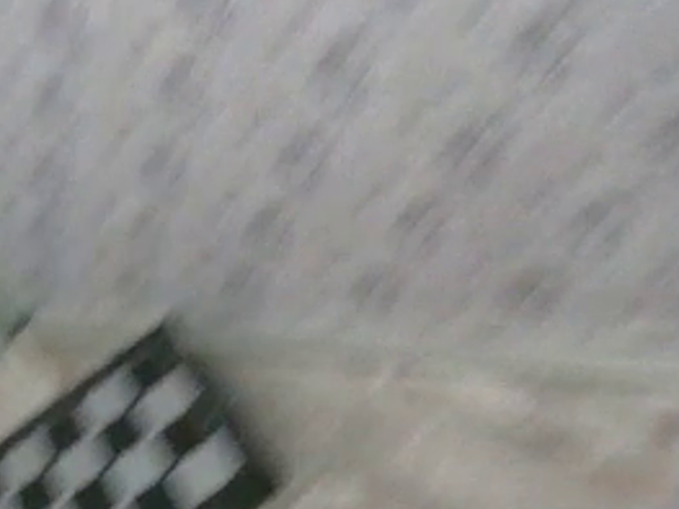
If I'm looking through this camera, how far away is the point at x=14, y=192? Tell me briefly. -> That's 80.6 cm.
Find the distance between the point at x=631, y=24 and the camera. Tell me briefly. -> Approximately 49.6 cm.
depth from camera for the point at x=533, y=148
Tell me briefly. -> 57.9 cm or so.
